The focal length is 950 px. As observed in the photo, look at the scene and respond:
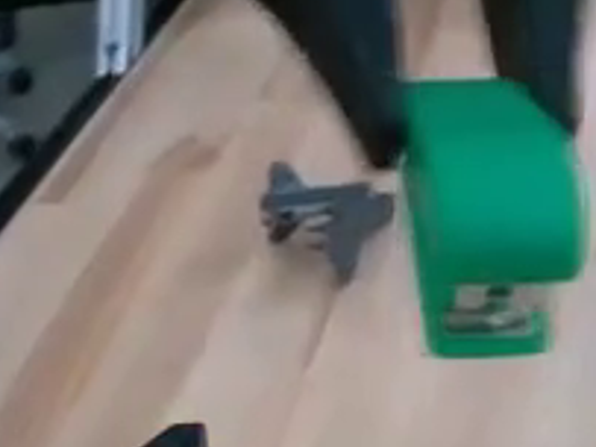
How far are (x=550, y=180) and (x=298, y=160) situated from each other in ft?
1.19

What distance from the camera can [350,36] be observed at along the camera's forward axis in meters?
0.13

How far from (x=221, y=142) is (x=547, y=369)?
233 millimetres

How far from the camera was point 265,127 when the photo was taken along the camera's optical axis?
499 millimetres

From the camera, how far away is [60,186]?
19.67 inches

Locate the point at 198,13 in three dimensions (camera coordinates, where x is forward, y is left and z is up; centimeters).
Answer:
(63.6, 6.3, 13.4)

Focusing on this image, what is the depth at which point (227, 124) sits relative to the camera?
0.51 m

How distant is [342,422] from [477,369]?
0.166ft

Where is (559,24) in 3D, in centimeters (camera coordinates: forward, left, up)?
(12.5, -3.4, 2.5)

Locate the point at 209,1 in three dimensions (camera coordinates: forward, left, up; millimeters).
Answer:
(648, 57, 144)

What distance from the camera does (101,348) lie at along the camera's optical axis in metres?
0.39

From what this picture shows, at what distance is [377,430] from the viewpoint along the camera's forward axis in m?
0.32

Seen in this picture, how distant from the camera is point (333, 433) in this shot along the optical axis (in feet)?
1.06

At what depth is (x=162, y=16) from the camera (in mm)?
643

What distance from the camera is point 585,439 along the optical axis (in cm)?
29.5
